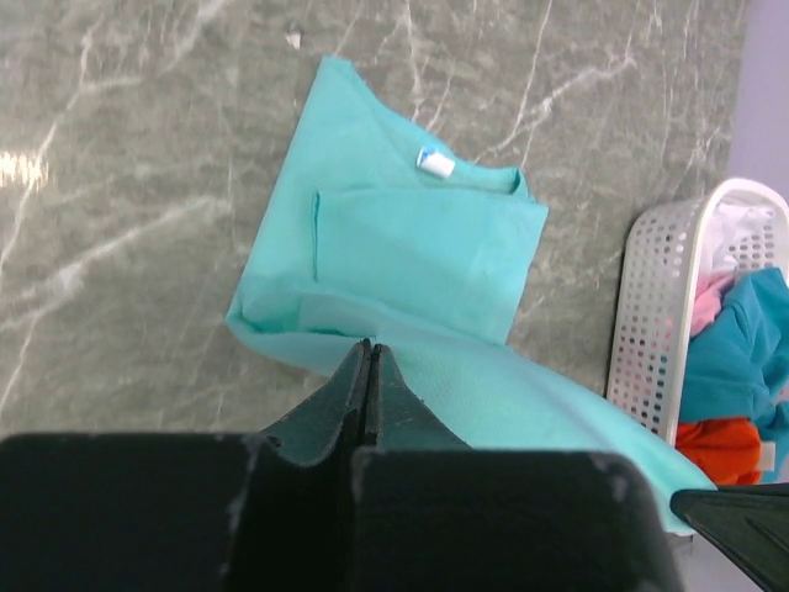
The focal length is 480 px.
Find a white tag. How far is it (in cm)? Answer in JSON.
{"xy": [432, 160], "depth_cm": 35.2}
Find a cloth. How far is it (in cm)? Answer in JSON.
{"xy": [371, 249], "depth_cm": 33.7}
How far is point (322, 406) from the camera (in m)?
0.094
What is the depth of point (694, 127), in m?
0.566
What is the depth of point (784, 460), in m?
0.571
